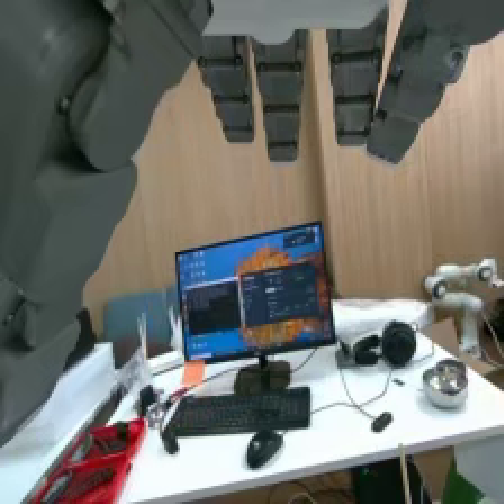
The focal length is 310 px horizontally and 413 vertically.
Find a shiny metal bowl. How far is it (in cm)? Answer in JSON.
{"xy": [446, 385], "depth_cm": 81.0}
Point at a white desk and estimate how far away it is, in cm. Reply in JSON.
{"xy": [336, 451], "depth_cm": 75.0}
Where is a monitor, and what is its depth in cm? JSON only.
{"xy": [262, 291], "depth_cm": 110.2}
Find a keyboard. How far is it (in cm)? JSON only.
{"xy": [241, 412], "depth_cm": 94.3}
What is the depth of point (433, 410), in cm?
80.7
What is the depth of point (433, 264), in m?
2.64
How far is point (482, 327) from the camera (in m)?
2.77
